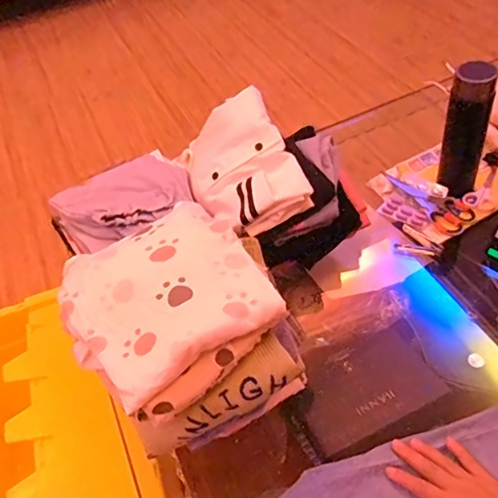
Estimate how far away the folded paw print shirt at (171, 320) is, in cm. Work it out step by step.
Edge pixels: (76, 357), (246, 250)
Actual span: about 20.0 cm
Apparent span = sqrt((246 - 76)^2 + (357 - 250)^2) = 201 px
Focal length: about 500 px
Distance = focal length * actual span / apparent span = 500 * 20.0 / 201 = 49.8 cm
